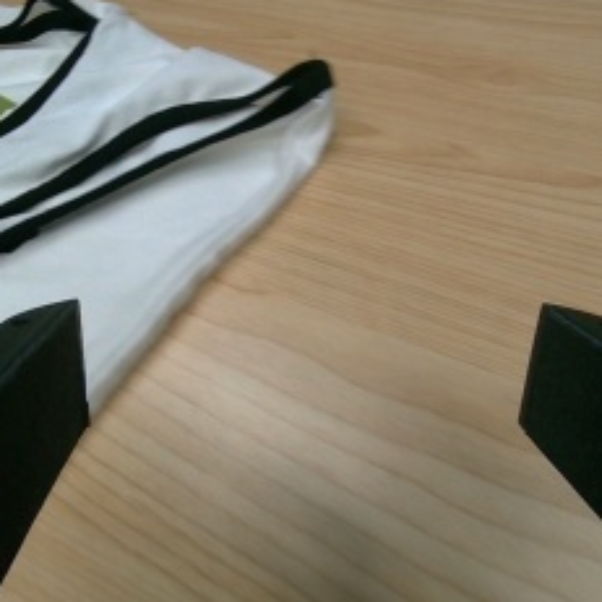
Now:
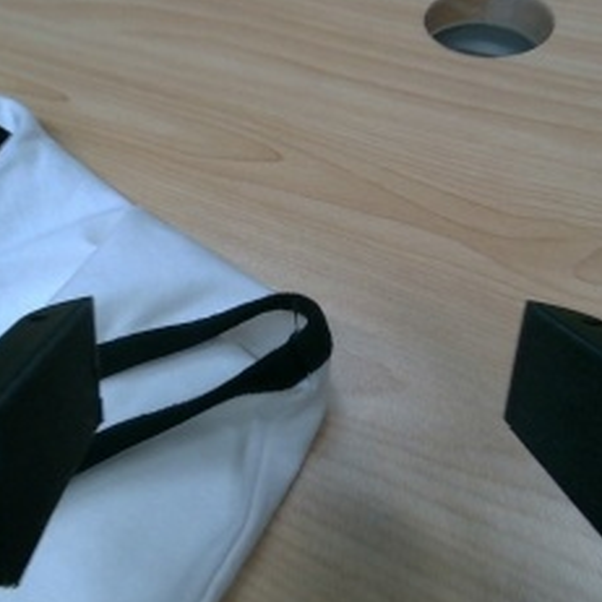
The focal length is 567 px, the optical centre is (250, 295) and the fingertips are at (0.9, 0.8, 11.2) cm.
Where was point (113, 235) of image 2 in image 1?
[184, 61]
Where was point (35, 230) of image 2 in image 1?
[131, 59]
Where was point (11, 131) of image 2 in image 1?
[103, 17]
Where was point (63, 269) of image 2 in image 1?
[151, 74]
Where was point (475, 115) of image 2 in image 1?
[425, 13]
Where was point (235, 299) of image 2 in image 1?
[265, 84]
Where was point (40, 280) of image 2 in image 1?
[136, 84]
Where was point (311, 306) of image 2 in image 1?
[318, 71]
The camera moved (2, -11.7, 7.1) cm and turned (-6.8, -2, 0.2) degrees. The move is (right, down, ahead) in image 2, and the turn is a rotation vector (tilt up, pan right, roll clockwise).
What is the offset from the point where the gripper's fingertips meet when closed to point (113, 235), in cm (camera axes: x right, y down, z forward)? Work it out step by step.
Match in image 1: (184, 61)
Lens distortion: small
Without the rotation = (184, 61) rotated by (6.8, 2, -0.2) degrees = (200, -21)
Parallax in y = -21 - 235 = -256 px
Pixels from centre = -21 - 295 = -316 px
Depth = (focal length * move down - pixels from centre * move ahead) / parallax = (567 * (-11.7) - (-316) * 7.1) / (-256) = (-6633.9 - (-2243.6)) / (-256) = -4390.3 / (-256) = 17.1 cm
Right of the camera = (x - centre x) * depth / focal length = (113 - 250) * 17.1 / 567 = -4.1 cm
Down from the camera = (y - centre y) * depth / focal length = (235 - 295) * 17.1 / 567 = -1.8 cm
Offset = (right, down, depth) - fingertips = (-4.1, -1.8, 17.1) - (0.9, 0.8, 11.2) = (-5.0, -2.6, 5.9) cm
Is that point where the fingertips would close? no
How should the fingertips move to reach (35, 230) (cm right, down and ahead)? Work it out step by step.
Match in image 1: (131, 59)
Lens distortion: small
Without the rotation = (131, 59) rotated by (6.8, 2, -0.2) degrees = (144, -22)
Parallax in y = -22 - 230 = -252 px
Pixels from centre = -22 - 295 = -317 px
Depth = (focal length * move down - pixels from centre * move ahead) / parallax = (567 * (-11.7) - (-317) * 7.1) / (-252) = (-6633.9 - (-2250.7)) / (-252) = -4383.2 / (-252) = 17.4 cm
Right of the camera = (x - centre x) * depth / focal length = (35 - 250) * 17.4 / 567 = -6.6 cm
Down from the camera = (y - centre y) * depth / focal length = (230 - 295) * 17.4 / 567 = -2.0 cm
Offset = (right, down, depth) - fingertips = (-6.6, -2.0, 17.4) - (0.9, 0.8, 11.2) = (-7.5, -2.8, 6.2) cm
Is that point where the fingertips would close? no
